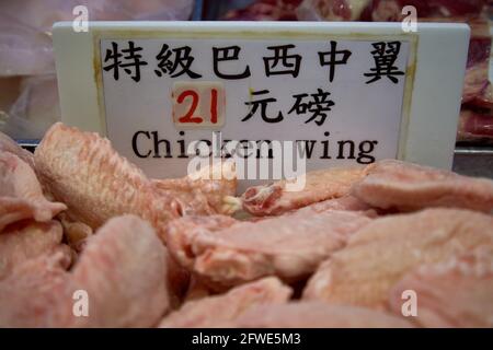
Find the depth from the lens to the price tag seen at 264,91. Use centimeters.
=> Maybe 45.6 cm.
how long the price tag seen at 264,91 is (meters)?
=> I'd put the price tag seen at 264,91 at 0.220 m.
